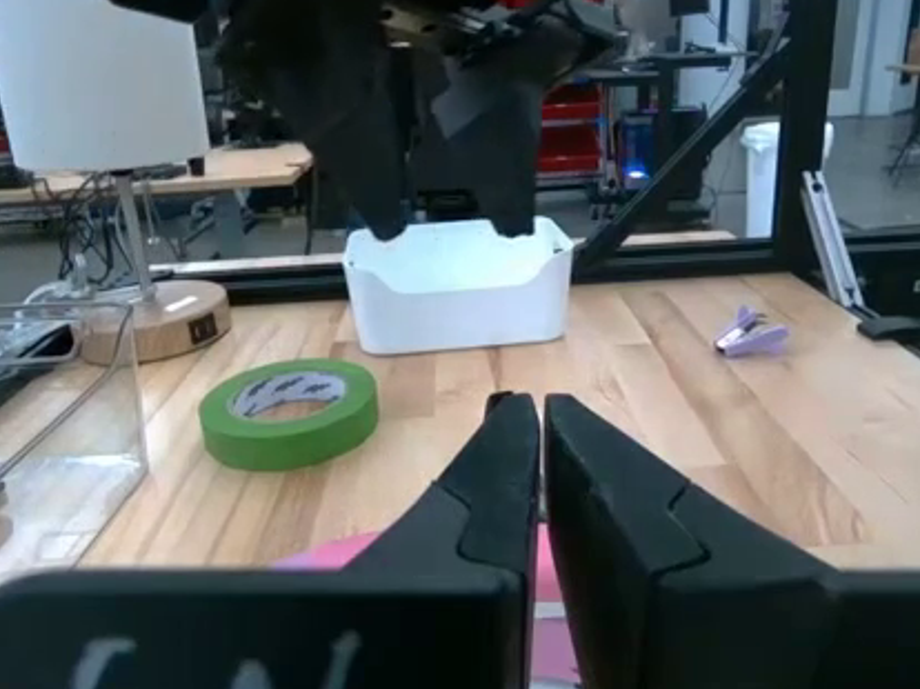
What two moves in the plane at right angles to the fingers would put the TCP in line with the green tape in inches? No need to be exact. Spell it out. left six inches / down seven inches
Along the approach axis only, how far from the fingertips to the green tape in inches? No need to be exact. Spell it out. twelve inches
